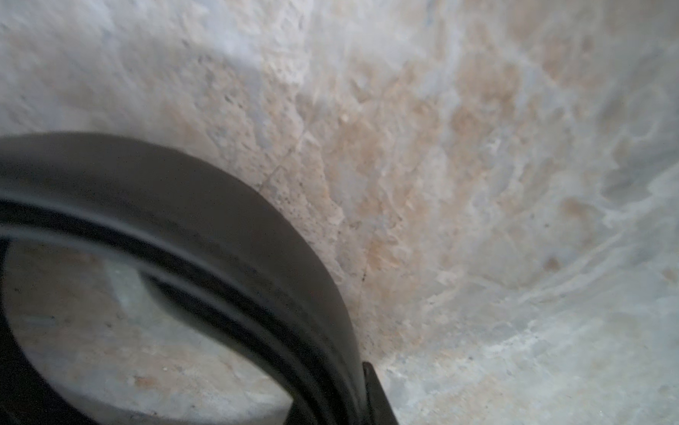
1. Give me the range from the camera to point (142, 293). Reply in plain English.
From the lens, point (142, 293) is about 8.6 centimeters away.
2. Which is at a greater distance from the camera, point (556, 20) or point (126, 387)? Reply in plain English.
Comparing point (556, 20) with point (126, 387), the object at greater depth is point (126, 387).
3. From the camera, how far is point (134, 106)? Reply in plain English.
The camera depth at point (134, 106) is 6.9 centimeters.
